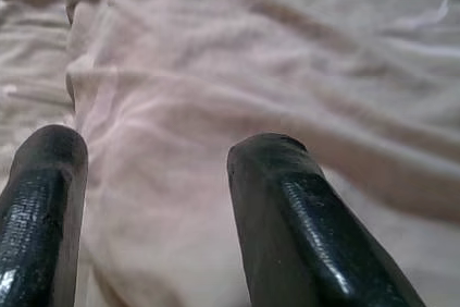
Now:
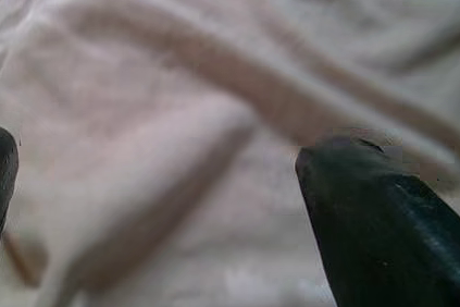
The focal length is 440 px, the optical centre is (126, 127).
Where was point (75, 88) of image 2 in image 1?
[171, 178]
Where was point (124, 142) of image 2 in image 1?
[226, 218]
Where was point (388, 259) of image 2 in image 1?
on the gripper
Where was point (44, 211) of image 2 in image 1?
[171, 285]
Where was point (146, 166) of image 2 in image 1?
hidden
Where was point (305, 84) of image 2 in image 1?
[382, 146]
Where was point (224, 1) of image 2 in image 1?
[286, 87]
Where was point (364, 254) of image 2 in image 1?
on the gripper
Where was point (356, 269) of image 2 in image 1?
on the gripper
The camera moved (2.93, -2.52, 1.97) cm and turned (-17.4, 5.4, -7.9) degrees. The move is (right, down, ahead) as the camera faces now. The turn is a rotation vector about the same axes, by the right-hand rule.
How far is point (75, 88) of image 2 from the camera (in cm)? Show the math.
Same point in image 1: (171, 178)
Lens distortion: small
Corrected for the turn = (171, 178) rotated by (17.4, -5.4, 7.9) degrees = (131, 46)
Parallax in x = 131 - 75 = 56 px
Pixels from centre = 131 - 126 = 5 px
Depth = (focal length × move right - pixels from centre × move ahead) / parallax = (440 × 2.93 - 5 × 1.97) / 56 = (1289.2 - 9.85) / 56 = 1279.35 / 56 = 22.8 cm
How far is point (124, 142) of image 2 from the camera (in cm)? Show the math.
Same point in image 1: (226, 218)
Lens distortion: small
Corrected for the turn = (226, 218) rotated by (17.4, -5.4, 7.9) degrees = (178, 93)
Parallax in x = 178 - 124 = 54 px
Pixels from centre = 178 - 126 = 52 px
Depth = (focal length × move right - pixels from centre × move ahead) / parallax = (440 × 2.93 - 52 × 1.97) / 54 = (1289.2 - 102.44) / 54 = 1186.76 / 54 = 22.0 cm
